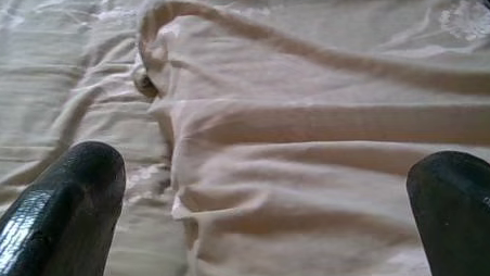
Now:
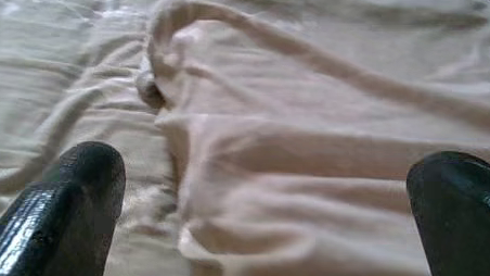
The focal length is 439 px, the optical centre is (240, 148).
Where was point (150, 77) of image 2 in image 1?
[143, 71]
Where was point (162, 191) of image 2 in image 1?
[159, 169]
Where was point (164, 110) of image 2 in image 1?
[157, 98]
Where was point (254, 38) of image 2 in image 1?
[225, 28]
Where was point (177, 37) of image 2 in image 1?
[161, 33]
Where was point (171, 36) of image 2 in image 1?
[157, 32]
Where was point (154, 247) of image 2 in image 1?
[156, 215]
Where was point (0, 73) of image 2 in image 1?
[14, 81]
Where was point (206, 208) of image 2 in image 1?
[186, 177]
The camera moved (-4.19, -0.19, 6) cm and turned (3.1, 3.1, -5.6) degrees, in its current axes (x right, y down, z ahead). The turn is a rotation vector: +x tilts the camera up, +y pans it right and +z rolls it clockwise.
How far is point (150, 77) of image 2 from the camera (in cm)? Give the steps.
Same point in image 1: (143, 71)
Lens distortion: small
Corrected for the turn = (143, 71) rotated by (-3.1, -3.1, 5.6) degrees = (126, 84)
Shift in x = 126 - 150 = -24 px
Pixels from centre = 126 - 240 = -114 px
Depth = (focal length × move right - pixels from centre × move ahead) / shift = (439 × (-4.19) - (-114) × 6) / (-24) = (-1839.41 - (-684)) / (-24) = -1155.41 / (-24) = 48.1 cm
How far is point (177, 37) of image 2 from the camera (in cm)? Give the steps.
Same point in image 1: (161, 33)
Lens distortion: small
Corrected for the turn = (161, 33) rotated by (-3.1, -3.1, 5.6) degrees = (148, 49)
Shift in x = 148 - 177 = -29 px
Pixels from centre = 148 - 240 = -92 px
Depth = (focal length × move right - pixels from centre × move ahead) / shift = (439 × (-4.19) - (-92) × 6) / (-29) = (-1839.41 - (-552)) / (-29) = -1287.41 / (-29) = 44.4 cm
